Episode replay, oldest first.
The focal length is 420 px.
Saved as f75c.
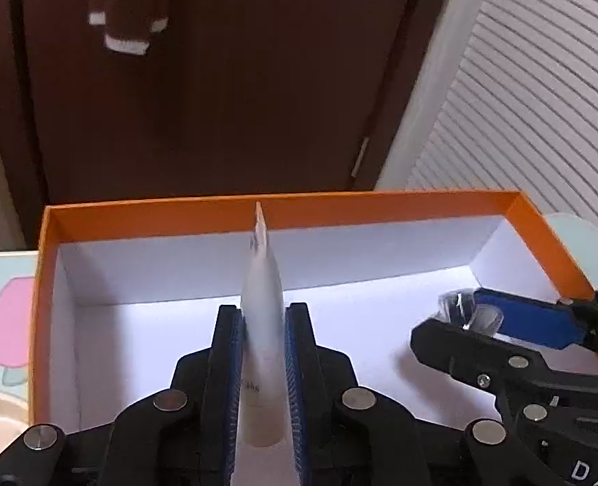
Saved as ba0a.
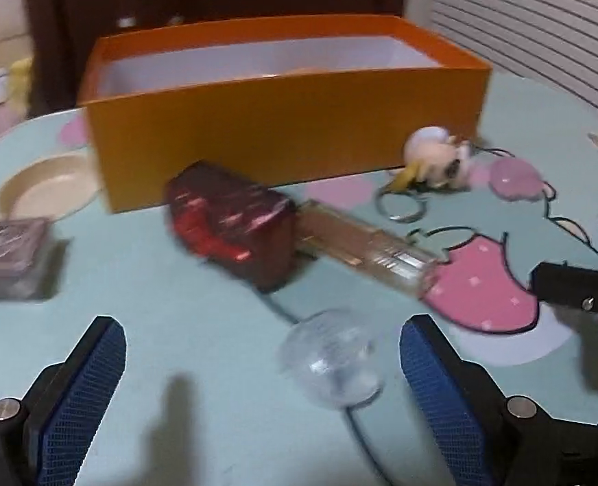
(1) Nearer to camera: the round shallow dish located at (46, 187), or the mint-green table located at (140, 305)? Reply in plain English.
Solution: The mint-green table is closer to the camera.
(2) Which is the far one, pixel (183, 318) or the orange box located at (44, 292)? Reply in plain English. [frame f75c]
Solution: pixel (183, 318)
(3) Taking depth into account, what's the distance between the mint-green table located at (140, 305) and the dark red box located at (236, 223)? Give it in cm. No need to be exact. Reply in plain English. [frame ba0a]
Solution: The distance is about 6 centimeters.
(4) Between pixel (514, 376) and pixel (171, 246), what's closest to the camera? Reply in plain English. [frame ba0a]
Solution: It looks like pixel (514, 376) is nearer.
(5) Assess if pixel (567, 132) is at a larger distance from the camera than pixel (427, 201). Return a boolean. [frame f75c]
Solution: true
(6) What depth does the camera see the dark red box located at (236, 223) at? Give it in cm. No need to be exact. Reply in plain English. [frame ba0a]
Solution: I'd say 16 centimeters.
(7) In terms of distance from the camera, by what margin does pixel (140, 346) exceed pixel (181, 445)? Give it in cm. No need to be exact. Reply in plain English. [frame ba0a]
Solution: Depth difference is 3 centimeters.
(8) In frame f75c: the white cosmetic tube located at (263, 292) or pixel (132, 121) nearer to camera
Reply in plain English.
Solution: Closer: the white cosmetic tube located at (263, 292)
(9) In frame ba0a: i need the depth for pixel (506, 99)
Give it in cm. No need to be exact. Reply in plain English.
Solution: Estimated at 36 centimeters.
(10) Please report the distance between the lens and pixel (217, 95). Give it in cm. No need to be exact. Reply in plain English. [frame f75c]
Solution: Roughly 67 centimeters from the viewpoint.
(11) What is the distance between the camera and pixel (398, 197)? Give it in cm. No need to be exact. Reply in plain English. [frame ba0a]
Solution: It's about 23 centimeters away.
